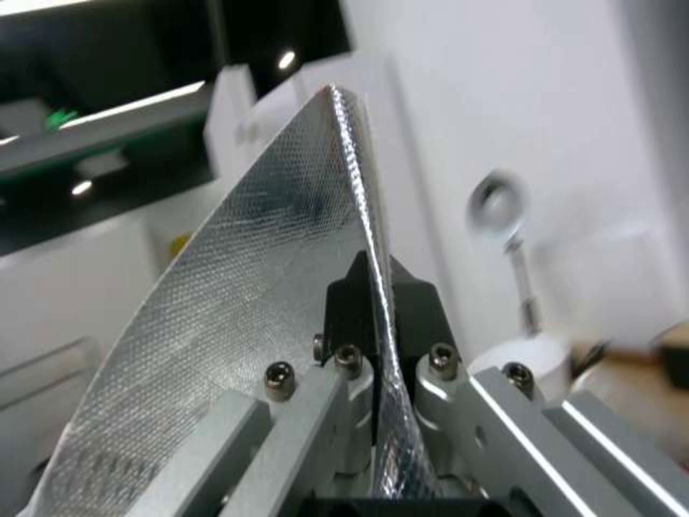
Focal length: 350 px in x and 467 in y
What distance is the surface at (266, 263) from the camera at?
17.2 centimetres
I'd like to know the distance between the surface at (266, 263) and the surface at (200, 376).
5.0 centimetres
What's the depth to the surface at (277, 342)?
17.2 centimetres
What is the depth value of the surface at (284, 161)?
15.6 centimetres
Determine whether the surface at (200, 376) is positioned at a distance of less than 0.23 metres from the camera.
Yes
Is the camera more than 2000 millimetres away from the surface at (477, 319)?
No
